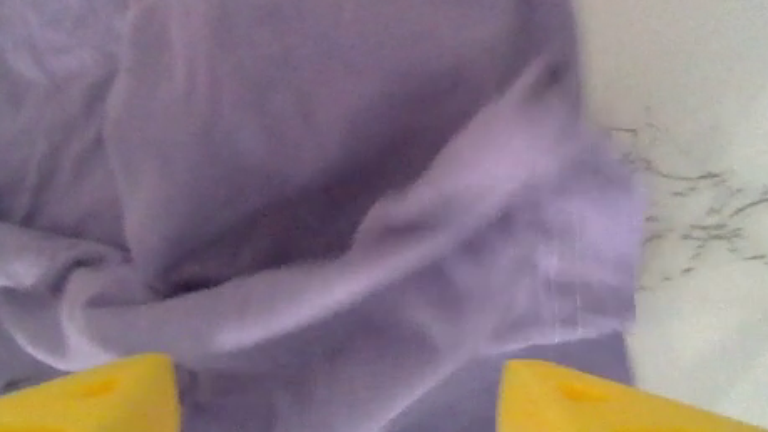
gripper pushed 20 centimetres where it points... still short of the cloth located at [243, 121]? no
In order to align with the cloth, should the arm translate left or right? left
